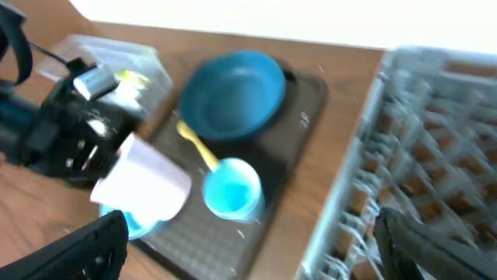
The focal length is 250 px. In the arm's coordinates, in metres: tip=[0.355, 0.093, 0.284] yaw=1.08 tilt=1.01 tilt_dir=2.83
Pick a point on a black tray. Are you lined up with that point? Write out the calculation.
Black tray: pixel (204, 246)
Where the gripper would land if it went straight down: (309, 277)
Gap right in the picture ~ -0.153 m
Gap up in the picture ~ 0.045 m
Picture right, in the arm's axes = (cos(yaw), sin(yaw)) = (cos(1.08), sin(1.08)) = (0.471, 0.882)
Picture up, in the arm's axes = (-sin(yaw), cos(yaw)) = (-0.882, 0.471)
Move = gap right * picture right + gap up * picture up = -0.153 * (0.471, 0.882) + 0.045 * (-0.882, 0.471) = (-0.112, -0.114) m
Goal = tip + move = (0.355, 0.093) + (-0.112, -0.114) = (0.243, -0.021) m
Length of the move = sqrt((-0.112)**2 + (-0.114)**2) = 0.160 m
Lined up (within 0.02 m)? 0.160 >= 0.02, so no
